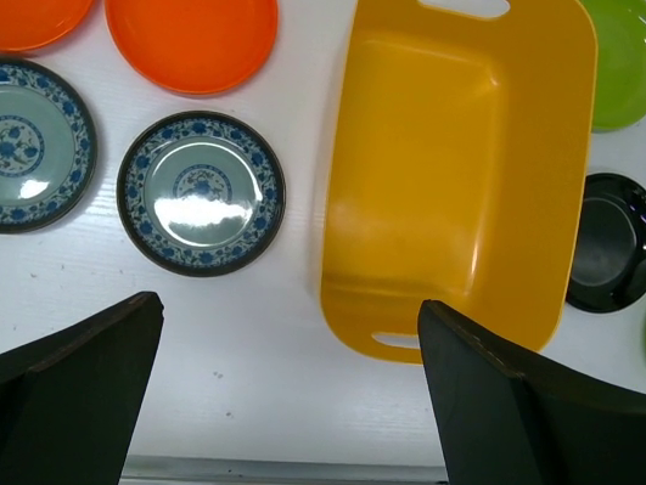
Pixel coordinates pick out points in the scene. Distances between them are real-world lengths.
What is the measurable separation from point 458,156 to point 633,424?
466 millimetres

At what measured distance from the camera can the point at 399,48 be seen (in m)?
0.475

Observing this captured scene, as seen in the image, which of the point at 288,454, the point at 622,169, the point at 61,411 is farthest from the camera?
the point at 622,169

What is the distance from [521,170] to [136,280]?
37.7cm

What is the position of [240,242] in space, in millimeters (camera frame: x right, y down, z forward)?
(-78, 0, 449)

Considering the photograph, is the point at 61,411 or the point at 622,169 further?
the point at 622,169

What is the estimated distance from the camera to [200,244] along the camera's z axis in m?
0.443

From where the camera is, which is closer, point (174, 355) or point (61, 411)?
point (61, 411)

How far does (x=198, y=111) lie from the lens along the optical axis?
427 mm

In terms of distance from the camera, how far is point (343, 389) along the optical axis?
47.9 cm

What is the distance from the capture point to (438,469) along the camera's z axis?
50.3cm

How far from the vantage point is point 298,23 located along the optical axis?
45.9cm

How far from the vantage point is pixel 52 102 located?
16.25 inches

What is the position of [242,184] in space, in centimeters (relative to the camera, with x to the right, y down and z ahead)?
(-7.6, -5.5, 44.9)

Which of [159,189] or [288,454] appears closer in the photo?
[159,189]

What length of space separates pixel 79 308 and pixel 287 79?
288mm

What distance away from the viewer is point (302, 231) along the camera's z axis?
1.524 ft

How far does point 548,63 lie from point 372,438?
394 mm

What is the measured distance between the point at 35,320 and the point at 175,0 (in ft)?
1.039

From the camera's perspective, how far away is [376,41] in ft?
1.538

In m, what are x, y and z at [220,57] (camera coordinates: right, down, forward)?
(-0.095, -0.171, 0.441)

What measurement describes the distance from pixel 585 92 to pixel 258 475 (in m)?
0.456

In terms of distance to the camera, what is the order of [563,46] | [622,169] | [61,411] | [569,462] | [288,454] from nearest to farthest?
[569,462] < [61,411] < [563,46] < [288,454] < [622,169]
